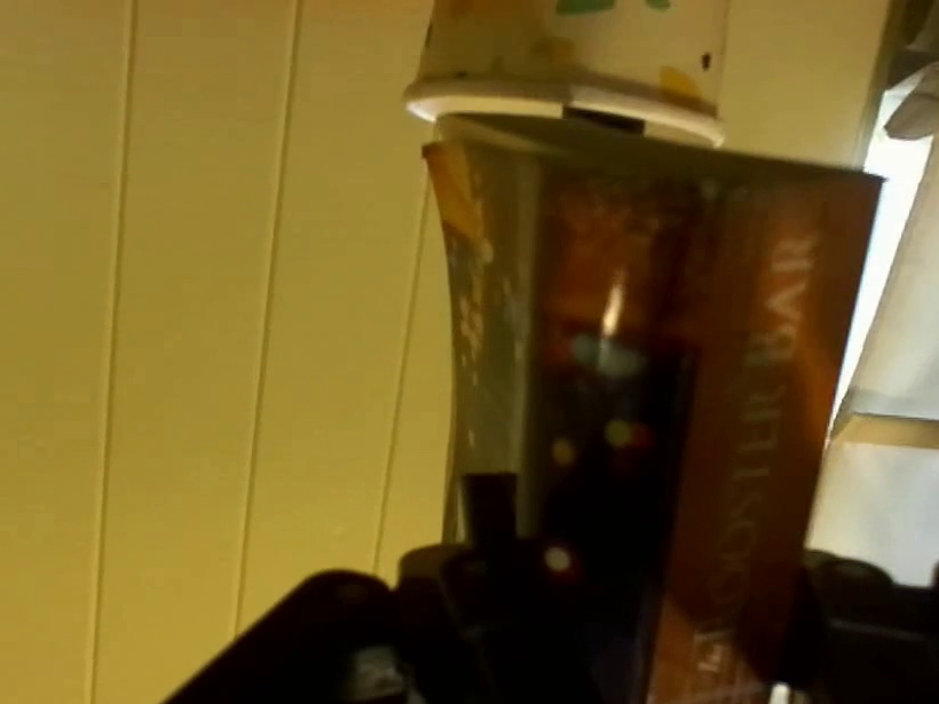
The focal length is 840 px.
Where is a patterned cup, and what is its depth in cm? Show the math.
Position in the image: (575, 53)
Edges: (420, 62), (719, 73)
Apparent size = sqrt((719 - 420)**2 + (73 - 62)**2) = 299 px
True size ~ 7.4 cm
Distance = focal length * true size / apparent size = 840 * 7.4 / 299 = 20.8 cm
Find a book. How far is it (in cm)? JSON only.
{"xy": [660, 388], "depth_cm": 11.3}
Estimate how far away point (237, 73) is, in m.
0.442
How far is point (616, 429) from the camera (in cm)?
11.8
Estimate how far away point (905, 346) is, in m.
0.517
